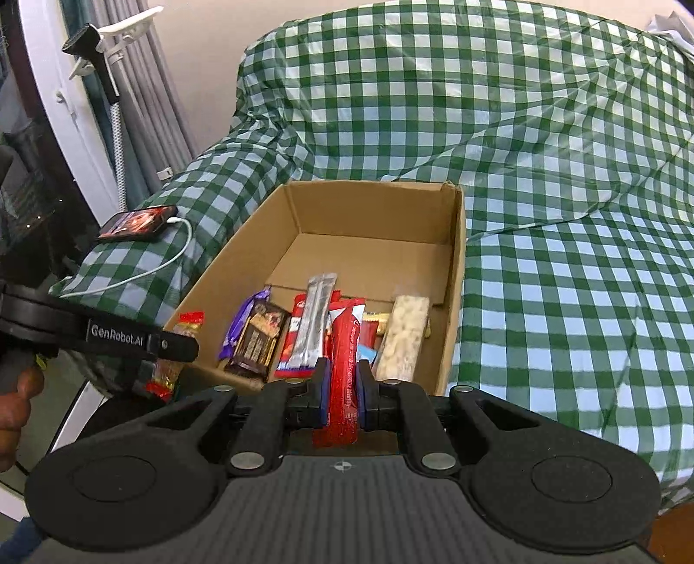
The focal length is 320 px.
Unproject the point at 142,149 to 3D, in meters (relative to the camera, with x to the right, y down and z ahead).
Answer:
(-0.588, -0.412, 0.751)

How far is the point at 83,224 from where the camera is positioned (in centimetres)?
98.7

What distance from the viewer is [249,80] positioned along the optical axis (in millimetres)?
658

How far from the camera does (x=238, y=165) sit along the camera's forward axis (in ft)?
1.929

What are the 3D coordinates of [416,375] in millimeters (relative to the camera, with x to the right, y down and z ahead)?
(77, 90, 334)

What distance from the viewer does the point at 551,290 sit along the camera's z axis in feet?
1.340

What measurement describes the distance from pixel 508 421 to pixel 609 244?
0.581 m

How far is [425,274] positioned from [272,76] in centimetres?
59.3

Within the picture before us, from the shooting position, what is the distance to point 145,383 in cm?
34.8

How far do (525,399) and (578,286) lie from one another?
224 millimetres

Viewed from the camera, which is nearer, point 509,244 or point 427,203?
point 427,203

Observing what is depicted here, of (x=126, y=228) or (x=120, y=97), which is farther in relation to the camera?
(x=120, y=97)

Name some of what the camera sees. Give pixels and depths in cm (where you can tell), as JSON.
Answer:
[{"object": "phone", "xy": [139, 223], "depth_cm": 42.1}, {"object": "white stand", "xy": [132, 26]}, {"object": "long red wrapper bar", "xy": [343, 369]}, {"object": "open cardboard box", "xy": [456, 260]}]

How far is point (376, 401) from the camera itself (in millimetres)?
94

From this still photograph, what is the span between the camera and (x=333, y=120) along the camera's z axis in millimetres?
668

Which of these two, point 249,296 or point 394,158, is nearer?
point 249,296

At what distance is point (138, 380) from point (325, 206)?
37.8 centimetres

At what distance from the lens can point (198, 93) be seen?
87.2cm
